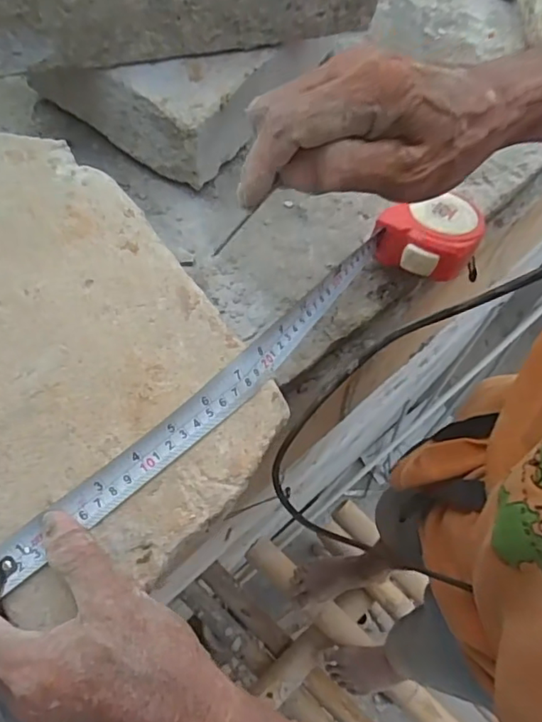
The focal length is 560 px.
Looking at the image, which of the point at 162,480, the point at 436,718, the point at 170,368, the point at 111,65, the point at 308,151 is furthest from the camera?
the point at 436,718

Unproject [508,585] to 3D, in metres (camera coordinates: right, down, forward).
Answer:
(0.147, 0.143, 0.357)

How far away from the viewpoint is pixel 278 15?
0.45 metres

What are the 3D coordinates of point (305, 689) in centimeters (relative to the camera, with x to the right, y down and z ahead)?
(7.6, 78.9, 129.3)

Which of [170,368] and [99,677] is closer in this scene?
[99,677]

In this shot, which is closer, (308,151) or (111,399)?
(308,151)

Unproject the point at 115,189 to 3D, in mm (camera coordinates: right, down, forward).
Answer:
(-111, -118, 390)

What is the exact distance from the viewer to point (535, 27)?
23.70 inches

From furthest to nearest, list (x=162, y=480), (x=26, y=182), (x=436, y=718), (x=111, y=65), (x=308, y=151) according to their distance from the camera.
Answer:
(x=436, y=718), (x=111, y=65), (x=26, y=182), (x=162, y=480), (x=308, y=151)

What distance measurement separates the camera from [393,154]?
25.8 centimetres

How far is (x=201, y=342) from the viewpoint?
0.35 m

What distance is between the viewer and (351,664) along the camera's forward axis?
120.2 centimetres

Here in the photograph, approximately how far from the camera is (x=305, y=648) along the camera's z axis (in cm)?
126.4

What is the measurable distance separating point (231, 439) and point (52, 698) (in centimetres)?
15.6

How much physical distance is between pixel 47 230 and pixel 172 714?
296 millimetres

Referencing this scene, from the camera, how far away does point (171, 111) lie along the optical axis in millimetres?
428

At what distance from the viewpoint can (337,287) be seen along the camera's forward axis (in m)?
0.42

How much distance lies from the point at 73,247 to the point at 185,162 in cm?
14.6

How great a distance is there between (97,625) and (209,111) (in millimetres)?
367

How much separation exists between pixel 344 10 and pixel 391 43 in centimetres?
19.4

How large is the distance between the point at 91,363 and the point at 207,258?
173mm

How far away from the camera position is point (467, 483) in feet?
1.56

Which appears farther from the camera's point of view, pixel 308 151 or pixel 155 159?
pixel 155 159
